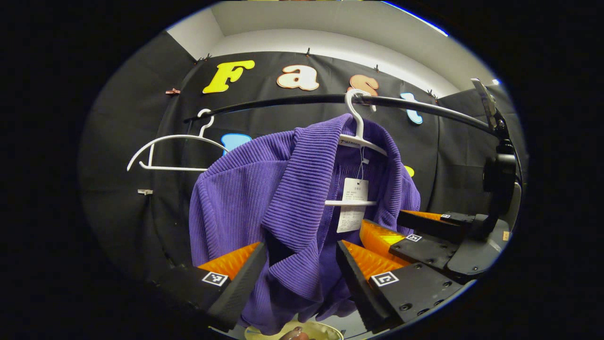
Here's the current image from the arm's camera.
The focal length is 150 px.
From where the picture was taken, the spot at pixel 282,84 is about 0.698 meters away.
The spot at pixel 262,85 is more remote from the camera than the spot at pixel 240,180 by 0.536 meters.
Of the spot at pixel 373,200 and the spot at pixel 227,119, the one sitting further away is the spot at pixel 227,119.
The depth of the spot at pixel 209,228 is 0.125 meters.
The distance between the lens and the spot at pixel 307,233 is 0.137 meters.
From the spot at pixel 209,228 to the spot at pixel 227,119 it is 0.723 meters.
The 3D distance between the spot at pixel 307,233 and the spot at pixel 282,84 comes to 0.843 meters.
